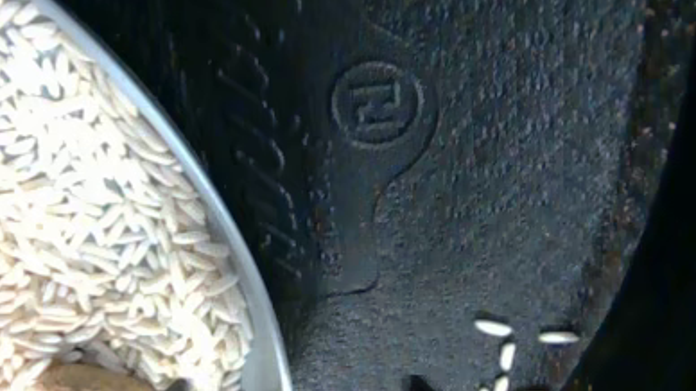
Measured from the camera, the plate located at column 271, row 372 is 0.109 meters away.
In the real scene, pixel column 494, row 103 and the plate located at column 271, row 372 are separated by 0.063 meters, point to point.
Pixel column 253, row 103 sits 0.093 meters from the camera.
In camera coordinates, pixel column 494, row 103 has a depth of 0.092 meters.
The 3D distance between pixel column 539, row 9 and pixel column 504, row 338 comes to 0.060 meters.
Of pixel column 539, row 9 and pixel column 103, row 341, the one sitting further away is pixel column 103, row 341.
